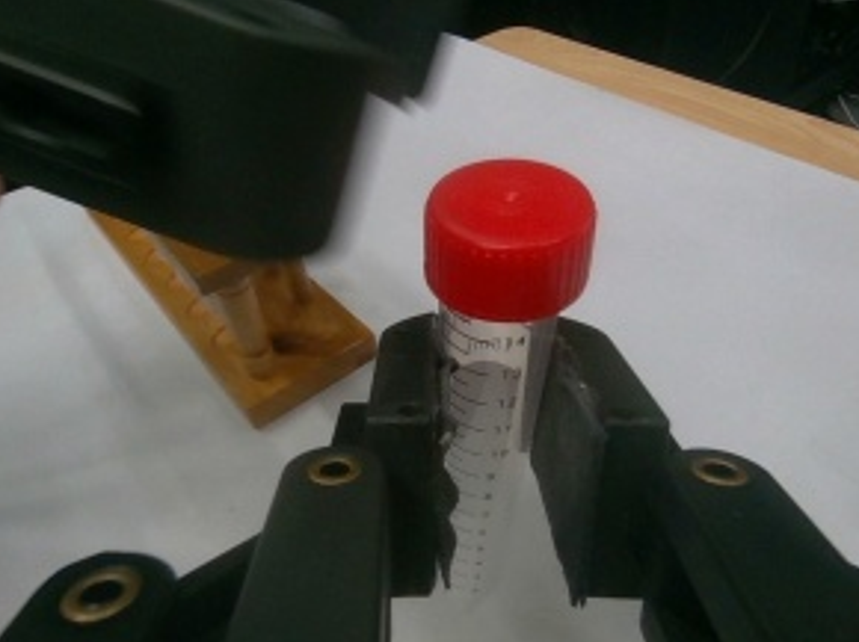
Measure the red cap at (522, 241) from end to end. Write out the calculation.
Physical size: about 1.7 cm
Endpoints: (428, 241), (590, 241)
Apparent size = 590 - 428 = 162 px
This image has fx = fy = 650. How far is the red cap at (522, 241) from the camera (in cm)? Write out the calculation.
Depth = focal length * physical size / apparent size = 650 * 1.7 / 162 = 6.8 cm
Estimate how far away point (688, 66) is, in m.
1.450
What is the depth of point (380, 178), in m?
0.424
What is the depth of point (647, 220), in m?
0.362
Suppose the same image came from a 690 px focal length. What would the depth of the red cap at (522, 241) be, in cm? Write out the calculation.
Depth = focal length * physical size / apparent size = 690 * 1.7 / 162 = 7.2 cm
